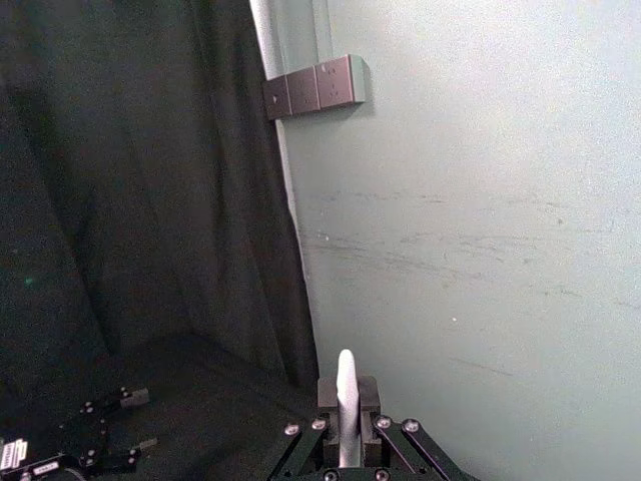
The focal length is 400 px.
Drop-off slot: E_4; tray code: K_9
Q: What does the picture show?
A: A black robot gripper with a whitish piece between its jaws points toward a scuffed pale wall, with a black curtain and another gripper to the left.
Q: How much distance separates the camera from the spot at (x=488, y=174)?
A: roughly 667 mm
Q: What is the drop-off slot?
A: The drop-off slot is E_4.
Q: Between the dark curtain located at (x=140, y=180) and the spot at (x=309, y=111), how far is it?
A: roughly 405 mm
Q: camera to the spot at (x=108, y=281) distance pls
A: roughly 879 mm
Q: How far away from the viewer does the dark curtain located at (x=140, y=180) sit?
A: roughly 873 mm
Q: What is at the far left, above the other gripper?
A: A black curtain
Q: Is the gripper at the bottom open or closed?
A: Closed
